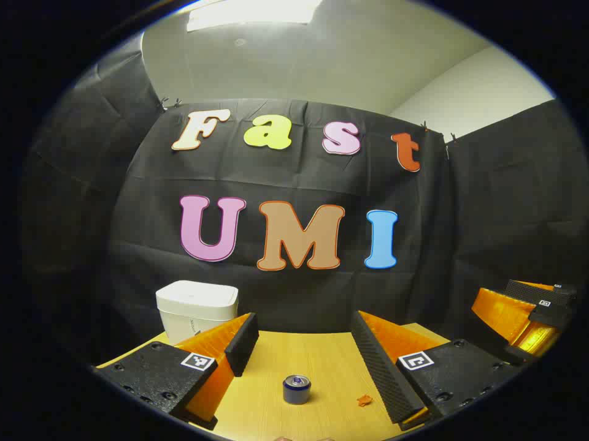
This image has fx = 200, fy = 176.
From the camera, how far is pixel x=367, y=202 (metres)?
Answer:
Around 0.767 m.
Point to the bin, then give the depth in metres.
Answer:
x=197, y=309, 0.339 m
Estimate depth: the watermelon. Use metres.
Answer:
I can't answer that: there isn't a watermelon in the photo.
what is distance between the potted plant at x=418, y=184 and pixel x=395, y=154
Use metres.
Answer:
I'd need a view that shows the potted plant, and this one doesn't.
